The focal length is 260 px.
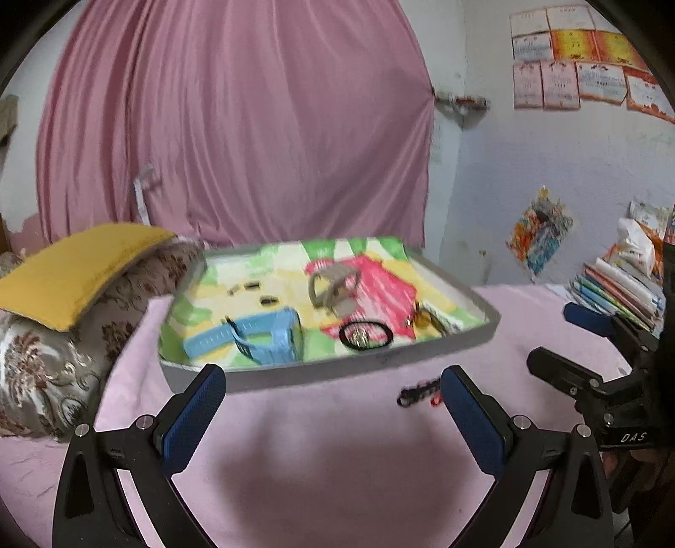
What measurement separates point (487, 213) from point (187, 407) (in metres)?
1.464

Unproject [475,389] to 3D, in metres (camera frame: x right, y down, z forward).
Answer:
(0.053, 0.036, 0.082)

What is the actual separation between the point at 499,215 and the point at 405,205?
53.0cm

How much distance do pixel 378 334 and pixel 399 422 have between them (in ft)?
0.345

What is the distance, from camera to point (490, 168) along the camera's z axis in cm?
107.3

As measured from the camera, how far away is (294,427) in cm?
16.7

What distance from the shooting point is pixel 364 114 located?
41.16 inches

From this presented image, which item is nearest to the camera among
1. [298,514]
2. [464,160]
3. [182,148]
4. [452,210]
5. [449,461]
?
[298,514]

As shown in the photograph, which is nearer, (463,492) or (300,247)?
(463,492)

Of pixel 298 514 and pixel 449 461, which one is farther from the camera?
pixel 449 461

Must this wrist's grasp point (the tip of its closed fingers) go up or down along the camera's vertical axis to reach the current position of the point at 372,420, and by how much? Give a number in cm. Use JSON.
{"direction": "down", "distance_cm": 6.1}

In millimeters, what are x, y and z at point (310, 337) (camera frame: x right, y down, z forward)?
(-22, 43, 256)

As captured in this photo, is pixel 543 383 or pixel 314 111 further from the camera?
pixel 314 111

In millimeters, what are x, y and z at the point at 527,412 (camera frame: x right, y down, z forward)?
(187, 115, 177)

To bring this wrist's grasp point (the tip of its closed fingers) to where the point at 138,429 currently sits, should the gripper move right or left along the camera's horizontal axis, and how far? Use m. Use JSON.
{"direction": "left", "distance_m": 0.061}

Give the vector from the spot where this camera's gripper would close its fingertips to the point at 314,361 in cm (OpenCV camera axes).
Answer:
(-1.3, 1.5, 5.4)

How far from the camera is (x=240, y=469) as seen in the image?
131mm

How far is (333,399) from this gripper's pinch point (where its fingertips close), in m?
0.079

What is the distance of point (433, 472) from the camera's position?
0.451ft

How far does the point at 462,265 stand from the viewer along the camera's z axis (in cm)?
139.4

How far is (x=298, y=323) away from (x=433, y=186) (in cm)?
145.2

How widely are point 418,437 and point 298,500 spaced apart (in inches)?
3.86

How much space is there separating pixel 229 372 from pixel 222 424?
1.63 inches

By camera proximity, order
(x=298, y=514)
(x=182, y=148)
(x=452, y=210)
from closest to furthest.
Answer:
(x=298, y=514) → (x=182, y=148) → (x=452, y=210)

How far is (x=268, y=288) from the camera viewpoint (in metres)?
0.334

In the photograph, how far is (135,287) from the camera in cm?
51.4

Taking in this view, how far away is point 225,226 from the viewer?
1242mm
